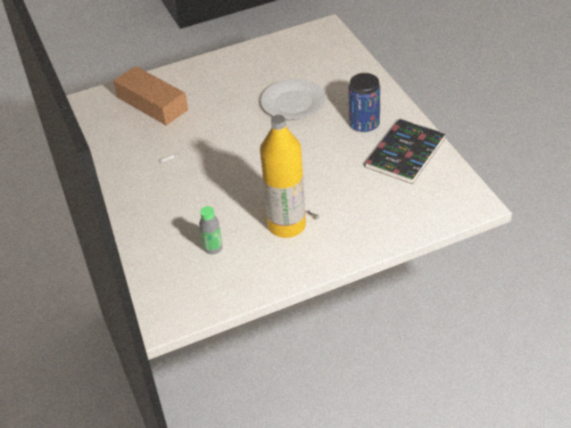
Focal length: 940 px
Could you estimate how far the bottle at <283, 180> is from the camera in meters? Number only.

1.98

Determine whether the spot at <215, 239> or the box at <151, 95> is closer to the camera.

spot at <215, 239>

What depth would a depth sensor at the camera report for the jar at <364, 102> in meters? Number only.

2.27

In three-dimensional space, how far apart are the box at <151, 95> and the bottle at <283, 180> in meters? Number only.

0.59

depth of the book at <405, 151>
Use meters. Number only.

2.27

distance the book at <405, 151> and the jar at <364, 102>
Use meters. Number only.

0.16

Is the spot at <270, 20> farther from the camera than the spot at <130, 397>, or is it the other way around?

spot at <270, 20>

